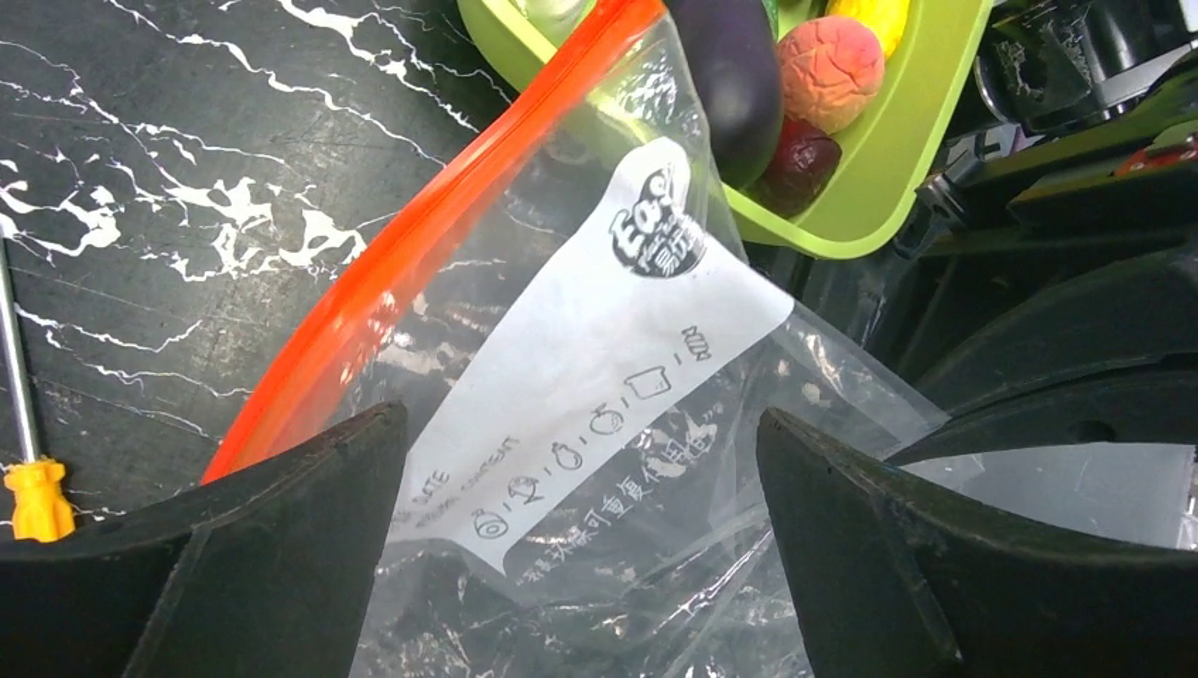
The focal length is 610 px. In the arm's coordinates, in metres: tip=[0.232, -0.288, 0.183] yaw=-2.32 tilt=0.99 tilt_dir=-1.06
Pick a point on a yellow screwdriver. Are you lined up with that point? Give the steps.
Yellow screwdriver: pixel (43, 516)
Where the gripper would land, going straight down: (441, 395)
Offset right in the image ≈ -0.151 m
Offset up in the image ≈ -0.042 m
Image right, in the arm's axes = (cos(yaw), sin(yaw)) = (cos(-2.32), sin(-2.32)) = (-0.681, -0.732)
Image up, in the arm's axes = (-sin(yaw), cos(yaw)) = (0.732, -0.681)
Move = offset right × image right + offset up × image up = -0.151 × (-0.681, -0.732) + (-0.042) × (0.732, -0.681) = (0.072, 0.139) m
Goal = tip + move = (0.232, -0.288) + (0.072, 0.139) = (0.304, -0.149) m
Length of the move = √(0.072² + 0.139²) = 0.157 m
Lined up (within 0.02 m)? 0.157 ≥ 0.02, so no
